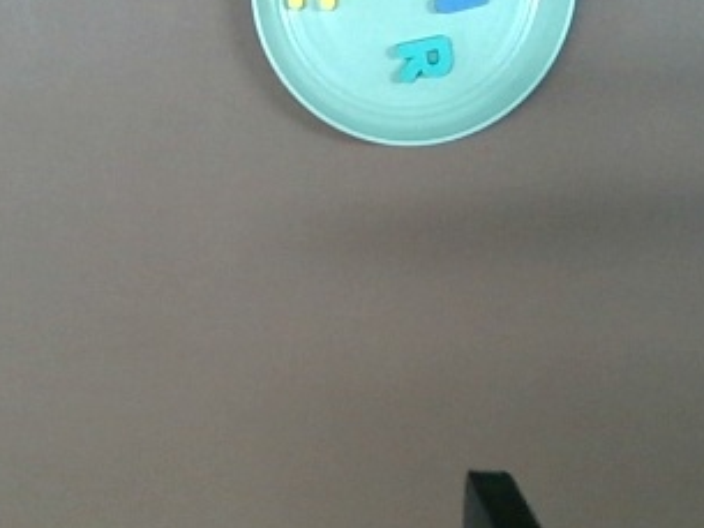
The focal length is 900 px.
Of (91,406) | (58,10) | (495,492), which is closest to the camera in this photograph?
(495,492)

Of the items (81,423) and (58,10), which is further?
(81,423)

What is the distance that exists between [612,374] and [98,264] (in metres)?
0.366

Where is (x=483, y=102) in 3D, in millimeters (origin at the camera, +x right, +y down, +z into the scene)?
(83, -103, 575)

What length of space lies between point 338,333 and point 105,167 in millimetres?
196

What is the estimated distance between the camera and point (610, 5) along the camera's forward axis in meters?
0.581

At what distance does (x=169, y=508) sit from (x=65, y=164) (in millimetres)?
262

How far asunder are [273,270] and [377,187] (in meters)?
0.090

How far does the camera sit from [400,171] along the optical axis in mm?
601

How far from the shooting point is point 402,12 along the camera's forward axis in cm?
56.6

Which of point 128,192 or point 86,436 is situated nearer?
point 128,192

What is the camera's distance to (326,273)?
61.7 cm

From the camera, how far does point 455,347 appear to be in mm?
640

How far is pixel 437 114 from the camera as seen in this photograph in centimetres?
57.8

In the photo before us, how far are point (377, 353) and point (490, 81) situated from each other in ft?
0.662

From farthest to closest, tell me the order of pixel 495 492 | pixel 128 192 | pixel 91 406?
pixel 91 406 → pixel 128 192 → pixel 495 492

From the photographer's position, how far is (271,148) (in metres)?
0.590

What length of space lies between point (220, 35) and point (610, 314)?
327 mm

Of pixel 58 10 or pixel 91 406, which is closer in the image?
pixel 58 10

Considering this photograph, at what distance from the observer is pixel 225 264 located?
0.609 meters

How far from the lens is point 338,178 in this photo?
23.59 inches

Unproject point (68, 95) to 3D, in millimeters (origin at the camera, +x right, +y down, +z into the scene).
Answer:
(-187, -111, 569)

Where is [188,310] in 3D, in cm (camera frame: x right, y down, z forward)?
(-11.4, 3.2, 61.7)
